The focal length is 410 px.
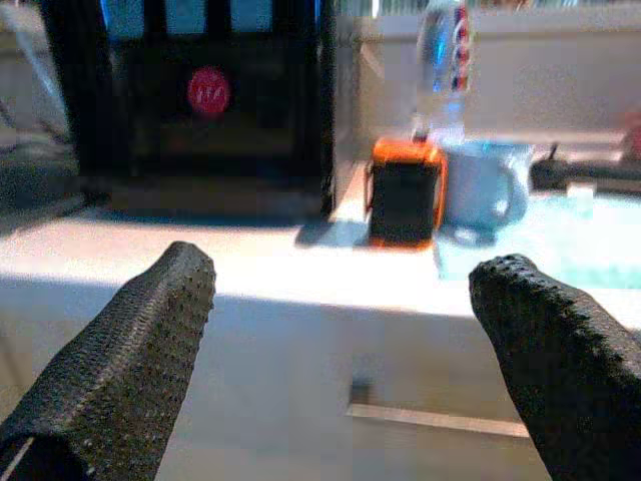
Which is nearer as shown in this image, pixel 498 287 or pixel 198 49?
pixel 498 287

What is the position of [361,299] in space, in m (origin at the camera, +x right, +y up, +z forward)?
(0.027, -0.044, 0.274)

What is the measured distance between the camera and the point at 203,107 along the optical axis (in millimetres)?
424

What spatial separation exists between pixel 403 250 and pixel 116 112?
336 mm

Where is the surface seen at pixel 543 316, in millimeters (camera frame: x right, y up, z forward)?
(42, -15, 76)

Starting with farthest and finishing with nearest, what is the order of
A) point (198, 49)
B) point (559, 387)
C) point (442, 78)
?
point (442, 78), point (198, 49), point (559, 387)

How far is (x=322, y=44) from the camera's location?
1.137ft

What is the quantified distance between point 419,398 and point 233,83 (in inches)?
13.12

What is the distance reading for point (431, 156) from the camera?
1.040 ft

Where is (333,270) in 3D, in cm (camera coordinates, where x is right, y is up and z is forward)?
(1.0, -2.7, 31.4)

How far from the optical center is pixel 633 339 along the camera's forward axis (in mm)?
64

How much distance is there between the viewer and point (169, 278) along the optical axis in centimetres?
8.1

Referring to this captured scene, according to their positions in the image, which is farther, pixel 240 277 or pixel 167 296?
pixel 240 277

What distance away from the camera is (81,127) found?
1.390 ft

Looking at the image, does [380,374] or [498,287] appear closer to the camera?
[498,287]

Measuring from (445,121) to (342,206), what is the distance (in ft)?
0.904

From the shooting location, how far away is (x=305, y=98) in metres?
0.372

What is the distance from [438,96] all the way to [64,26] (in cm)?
46.9

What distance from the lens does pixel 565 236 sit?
355 millimetres

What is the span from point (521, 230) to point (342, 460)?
0.838ft

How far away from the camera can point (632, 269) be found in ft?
0.985

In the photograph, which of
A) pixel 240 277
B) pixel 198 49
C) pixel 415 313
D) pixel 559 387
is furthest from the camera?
pixel 198 49

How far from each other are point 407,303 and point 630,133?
1.762 ft
